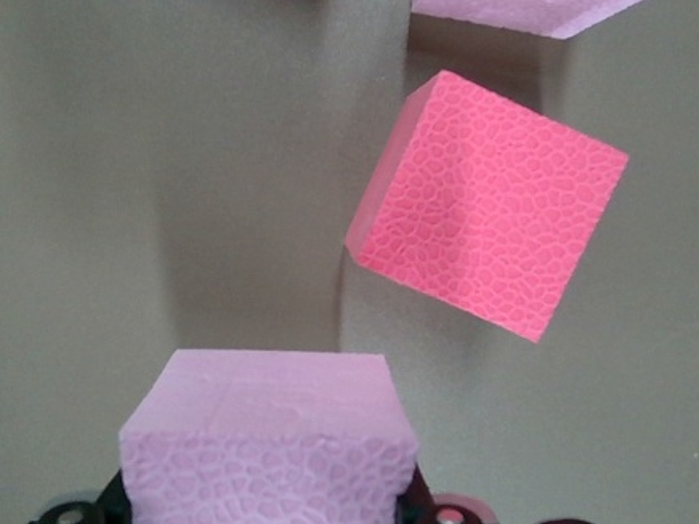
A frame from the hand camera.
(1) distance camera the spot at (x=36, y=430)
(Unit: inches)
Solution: 9.5 inches
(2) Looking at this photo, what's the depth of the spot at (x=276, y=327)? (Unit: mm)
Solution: 243 millimetres
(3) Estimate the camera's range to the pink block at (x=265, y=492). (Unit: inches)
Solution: 4.9 inches
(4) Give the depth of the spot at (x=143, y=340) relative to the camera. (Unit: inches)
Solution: 9.4 inches
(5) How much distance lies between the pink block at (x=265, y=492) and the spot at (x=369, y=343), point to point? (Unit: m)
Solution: 0.124 metres
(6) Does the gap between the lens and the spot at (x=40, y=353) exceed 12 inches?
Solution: no
